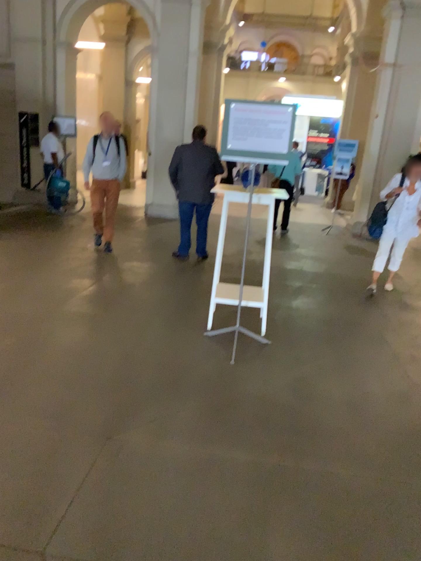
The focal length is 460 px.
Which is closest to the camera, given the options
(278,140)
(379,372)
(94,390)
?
(94,390)

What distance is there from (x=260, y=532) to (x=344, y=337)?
2.37 metres

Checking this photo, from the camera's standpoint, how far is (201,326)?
398 centimetres

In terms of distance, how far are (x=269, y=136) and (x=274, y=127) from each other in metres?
0.07

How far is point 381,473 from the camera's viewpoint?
231cm

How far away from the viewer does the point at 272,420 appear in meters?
2.67

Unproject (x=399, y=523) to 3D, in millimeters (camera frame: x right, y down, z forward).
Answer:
(812, 1060, 2008)

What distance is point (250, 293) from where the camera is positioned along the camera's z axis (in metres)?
4.13

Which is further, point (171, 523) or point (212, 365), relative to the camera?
point (212, 365)

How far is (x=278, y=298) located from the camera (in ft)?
16.1

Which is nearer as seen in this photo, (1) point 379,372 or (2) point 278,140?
(2) point 278,140

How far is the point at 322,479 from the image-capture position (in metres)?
2.22

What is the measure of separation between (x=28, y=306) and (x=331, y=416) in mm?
2688

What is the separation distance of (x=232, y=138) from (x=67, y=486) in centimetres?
238

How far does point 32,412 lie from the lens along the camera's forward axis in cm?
256

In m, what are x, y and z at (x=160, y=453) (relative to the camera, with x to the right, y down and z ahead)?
(-0.26, 0.87, 2.32)

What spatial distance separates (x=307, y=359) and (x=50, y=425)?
6.26 feet

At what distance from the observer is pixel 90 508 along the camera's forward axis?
1938 millimetres

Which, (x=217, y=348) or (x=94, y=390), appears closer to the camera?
(x=94, y=390)

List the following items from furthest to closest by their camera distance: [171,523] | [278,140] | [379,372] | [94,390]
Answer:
[379,372]
[278,140]
[94,390]
[171,523]

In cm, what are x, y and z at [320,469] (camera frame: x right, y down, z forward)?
(54, 94, 230)

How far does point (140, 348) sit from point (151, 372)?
1.25 feet

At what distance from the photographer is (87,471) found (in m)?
2.15
